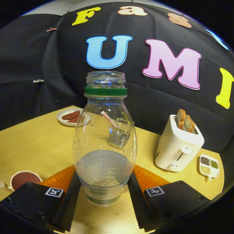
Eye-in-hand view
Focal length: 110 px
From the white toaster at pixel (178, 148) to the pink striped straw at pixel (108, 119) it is 25.5 centimetres.
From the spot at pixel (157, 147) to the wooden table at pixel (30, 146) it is 49.6 centimetres.
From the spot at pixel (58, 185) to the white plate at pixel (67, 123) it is 46.6 centimetres.
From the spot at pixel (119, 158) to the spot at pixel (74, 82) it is 82.3 centimetres.
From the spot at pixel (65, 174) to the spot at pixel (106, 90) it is 11.1 centimetres.
